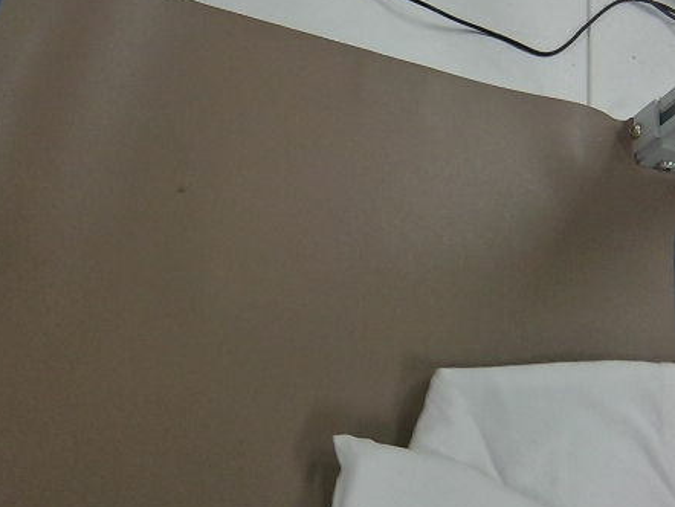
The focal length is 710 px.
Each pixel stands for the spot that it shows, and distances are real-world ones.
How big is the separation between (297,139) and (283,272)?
7.6 centimetres

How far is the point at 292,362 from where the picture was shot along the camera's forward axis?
0.330m

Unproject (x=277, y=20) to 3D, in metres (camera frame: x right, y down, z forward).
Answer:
(-0.045, -0.176, 0.529)

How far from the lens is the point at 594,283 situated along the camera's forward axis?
0.387m

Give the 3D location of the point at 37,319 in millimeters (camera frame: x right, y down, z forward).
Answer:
(-131, 29, 308)

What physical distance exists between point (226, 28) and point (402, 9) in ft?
0.718

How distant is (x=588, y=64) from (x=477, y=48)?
9.9 cm

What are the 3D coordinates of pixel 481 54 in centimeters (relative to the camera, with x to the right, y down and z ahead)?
(11.5, -15.9, 56.7)

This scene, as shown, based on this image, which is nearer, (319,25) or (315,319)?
(315,319)

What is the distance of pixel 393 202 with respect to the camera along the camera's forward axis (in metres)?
0.375

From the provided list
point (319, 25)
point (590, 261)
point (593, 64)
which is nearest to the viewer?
point (590, 261)

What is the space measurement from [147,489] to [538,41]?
1.535ft

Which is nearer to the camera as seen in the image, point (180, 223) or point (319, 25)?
point (180, 223)

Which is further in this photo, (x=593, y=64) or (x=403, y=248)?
(x=593, y=64)

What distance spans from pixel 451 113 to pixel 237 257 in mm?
153

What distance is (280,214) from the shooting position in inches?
14.02

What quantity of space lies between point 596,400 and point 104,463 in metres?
0.235

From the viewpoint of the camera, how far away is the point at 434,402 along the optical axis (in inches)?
13.38

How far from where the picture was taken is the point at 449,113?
0.405 meters

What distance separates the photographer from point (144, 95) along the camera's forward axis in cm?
36.1

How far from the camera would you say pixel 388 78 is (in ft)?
1.325

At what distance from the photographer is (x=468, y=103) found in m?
0.411

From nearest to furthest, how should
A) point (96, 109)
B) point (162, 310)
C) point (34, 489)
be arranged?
point (34, 489) → point (162, 310) → point (96, 109)
